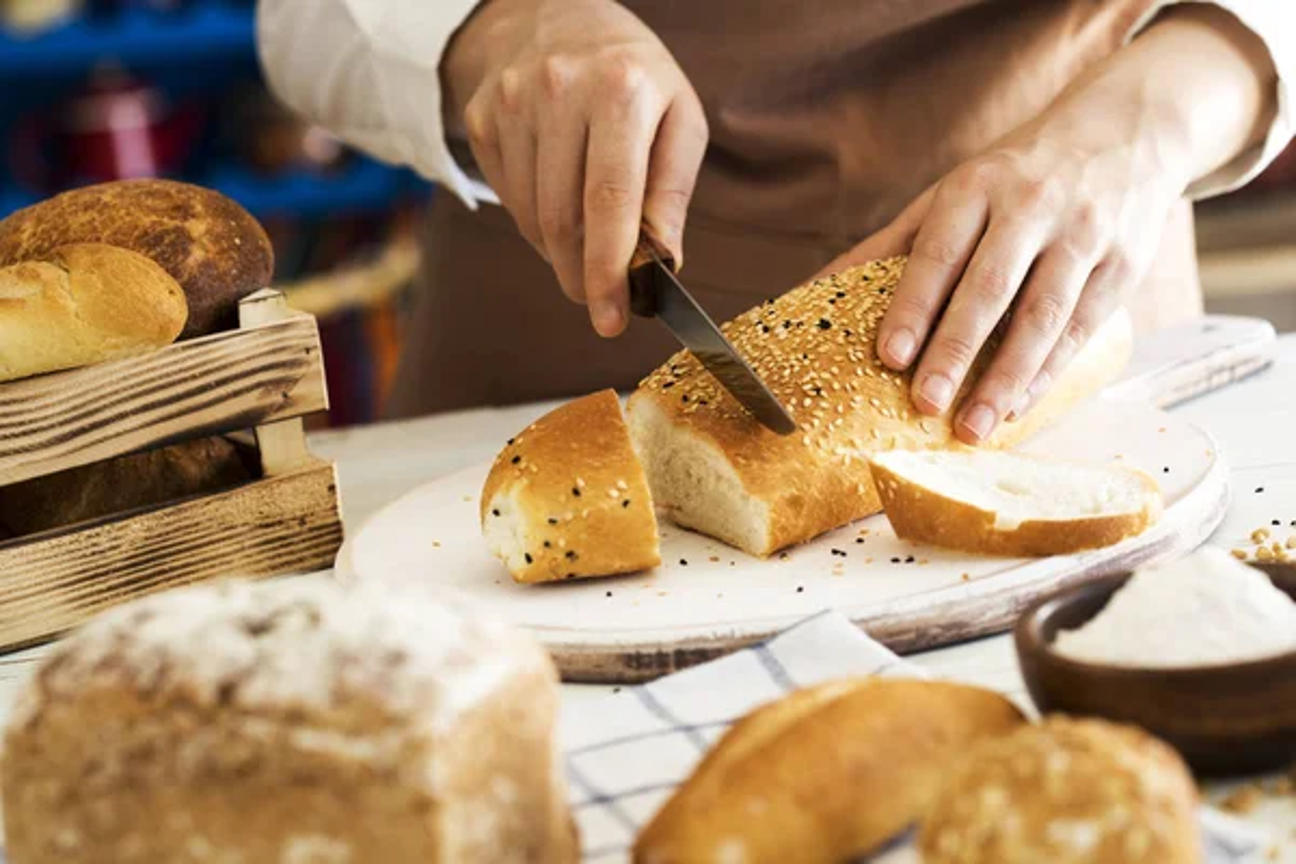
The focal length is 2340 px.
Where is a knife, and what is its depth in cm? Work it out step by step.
Position in the image: (698, 331)
Opposite edges: (636, 245), (785, 433)
Size in the image = √((785 - 636)² + (433 - 245)²) = 240 px
Actual size ≈ 12.3 cm
Distance = focal length · actual size / size in the image = 2340 · 12.3 / 240 = 119.9 cm
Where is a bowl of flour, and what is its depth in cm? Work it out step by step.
Position in the image: (1176, 657)
Opposite edges: (1016, 631), (1294, 677)
Size in the image = √((1294 - 1016)² + (677 - 631)²) = 282 px
Actual size ≈ 10.8 cm
Distance = focal length · actual size / size in the image = 2340 · 10.8 / 282 = 89.6 cm
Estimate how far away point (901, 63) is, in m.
1.48
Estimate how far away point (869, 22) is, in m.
1.45
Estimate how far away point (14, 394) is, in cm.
110.2
